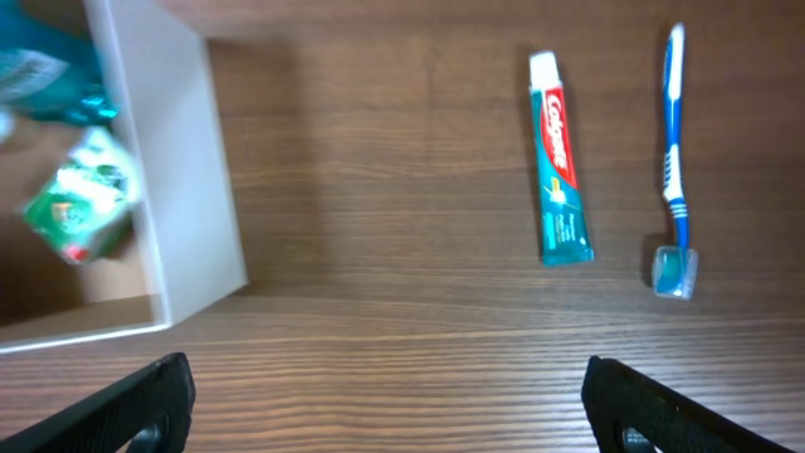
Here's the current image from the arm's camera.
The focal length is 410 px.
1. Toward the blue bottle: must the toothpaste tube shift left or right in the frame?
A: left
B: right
A
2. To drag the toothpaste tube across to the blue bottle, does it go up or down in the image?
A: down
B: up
B
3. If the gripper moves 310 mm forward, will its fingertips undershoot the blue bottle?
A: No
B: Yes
A
